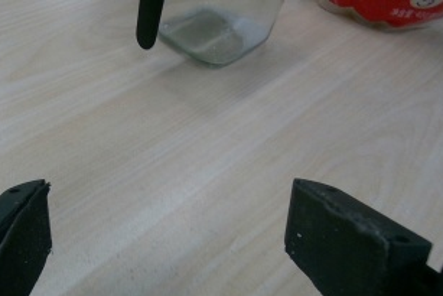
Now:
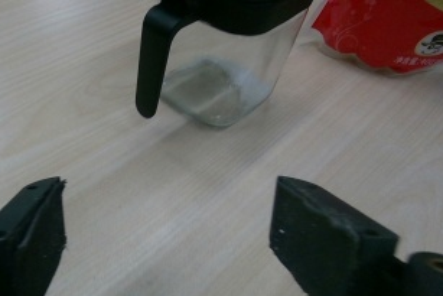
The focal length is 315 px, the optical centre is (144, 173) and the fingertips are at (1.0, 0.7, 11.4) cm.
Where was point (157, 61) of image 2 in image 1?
out of view
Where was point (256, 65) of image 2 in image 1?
[252, 13]
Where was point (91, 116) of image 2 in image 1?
[94, 51]
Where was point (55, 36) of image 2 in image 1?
out of view
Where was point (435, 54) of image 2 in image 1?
[429, 6]
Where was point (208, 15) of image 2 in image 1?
out of view
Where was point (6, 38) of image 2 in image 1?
out of view
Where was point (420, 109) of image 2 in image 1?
[411, 60]
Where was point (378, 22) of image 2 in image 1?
out of view
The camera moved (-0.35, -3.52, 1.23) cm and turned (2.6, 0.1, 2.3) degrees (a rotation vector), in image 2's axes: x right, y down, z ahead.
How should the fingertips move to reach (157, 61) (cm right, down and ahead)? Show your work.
Same point in image 1: out of view, so can't triangulate
Depth by eye ≈ 16.3 cm
Right of the camera = (x - centre x) * depth / focal length = (157 - 144) * 16.3 / 315 = 0.7 cm
Down from the camera = (y - centre y) * depth / focal length = (61 - 173) * 16.3 / 315 = -5.8 cm
From the fingertips = (right, down, depth) - fingertips = (0.7, -5.8, 16.3) - (1.0, 0.7, 11.4) = (-0.3, -6.5, 4.9) cm
Would closing now pinch that exact spot? no
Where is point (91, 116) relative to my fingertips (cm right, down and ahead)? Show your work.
Same point in image 1: (94, 51)
Lens distortion: small
Without the rotation = (94, 51) rotated by (-2.6, -0.1, -2.3) degrees = (90, 69)
Parallax in y = 69 - 116 = -47 px
Pixels from centre = 69 - 173 = -104 px
Depth = (focal length * move down - pixels from centre * move ahead) / parallax = (315 * (-3.52) - (-104) * 1.23) / (-47) = (-1108.8 - (-127.92)) / (-47) = -980.88 / (-47) = 20.9 cm
Right of the camera = (x - centre x) * depth / focal length = (91 - 144) * 20.9 / 315 = -3.5 cm
Down from the camera = (y - centre y) * depth / focal length = (116 - 173) * 20.9 / 315 = -3.8 cm
From the fingertips = (right, down, depth) - fingertips = (-3.5, -3.8, 20.9) - (1.0, 0.7, 11.4) = (-4.5, -4.5, 9.5) cm
Would closing now pinch that exact spot? no
